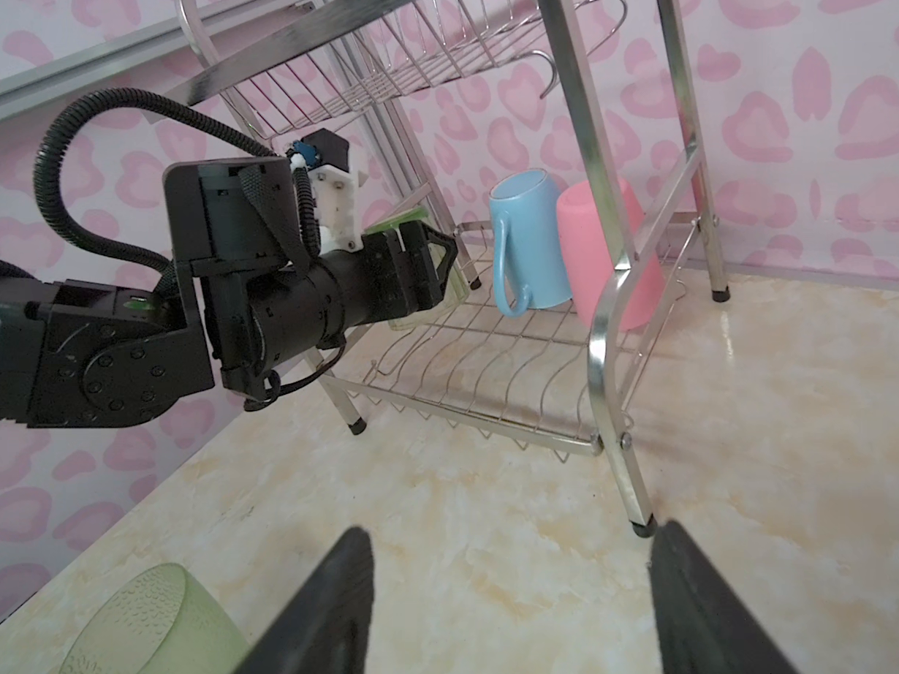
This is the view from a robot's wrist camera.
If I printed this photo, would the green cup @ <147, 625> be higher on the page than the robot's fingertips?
Nope.

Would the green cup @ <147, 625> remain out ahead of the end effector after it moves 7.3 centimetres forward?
Yep

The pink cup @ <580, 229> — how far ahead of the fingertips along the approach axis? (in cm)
29.0 centimetres.

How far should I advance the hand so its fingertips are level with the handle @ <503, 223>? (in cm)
34.6 centimetres ahead.

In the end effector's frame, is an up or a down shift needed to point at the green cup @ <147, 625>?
For pointing at the green cup @ <147, 625>, the required vertical shift in the gripper frame is down.

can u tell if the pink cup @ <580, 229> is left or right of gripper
Should be right.

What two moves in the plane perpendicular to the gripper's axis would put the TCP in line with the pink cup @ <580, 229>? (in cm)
To center the pink cup @ <580, 229> on the tool axis, the gripper moves 6.2 centimetres to the right and 5.4 centimetres down.

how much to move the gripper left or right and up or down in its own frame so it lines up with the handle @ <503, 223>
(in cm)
Aligning the claw with the handle @ <503, 223> in the gripper frame takes 0.2 centimetres to the right and 7.2 centimetres down.

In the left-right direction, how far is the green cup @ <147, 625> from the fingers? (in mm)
Roughly 238 millimetres to the left for the green cup @ <147, 625>.

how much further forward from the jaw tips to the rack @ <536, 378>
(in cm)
Close to 32.1 centimetres.

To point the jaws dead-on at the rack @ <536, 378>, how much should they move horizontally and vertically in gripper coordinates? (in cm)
The sideways and vertical offset from the gripper's axis to the rack @ <536, 378> is 3.4 centimetres to the right and 21.2 centimetres down.

